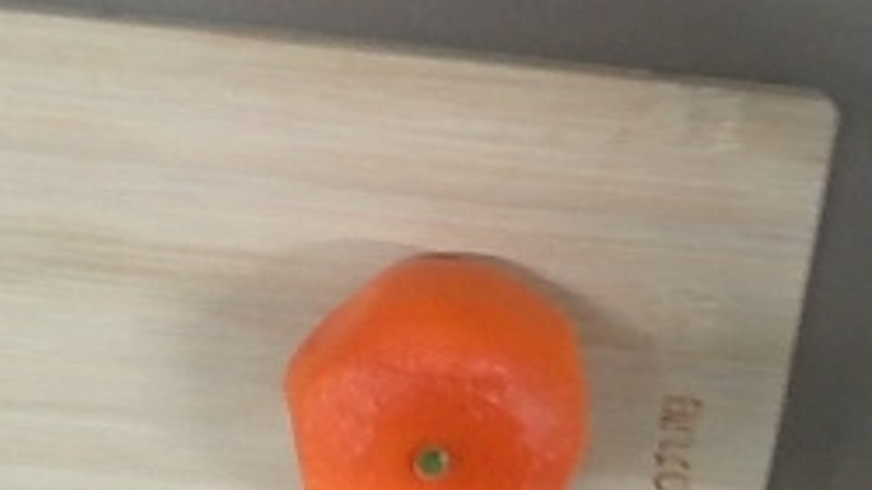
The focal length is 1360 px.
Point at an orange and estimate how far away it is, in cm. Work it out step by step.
Position in the image: (432, 411)
Opposite edges: (296, 437), (589, 388)
Size in the image = √((589 - 296)² + (437 - 388)²) = 297 px
Actual size ≈ 7.0 cm
Depth = focal length × actual size / size in the image = 1360 × 7.0 / 297 = 32.1 cm
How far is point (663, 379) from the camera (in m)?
0.36
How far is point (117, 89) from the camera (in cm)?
34.1
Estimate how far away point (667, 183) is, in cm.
34.8
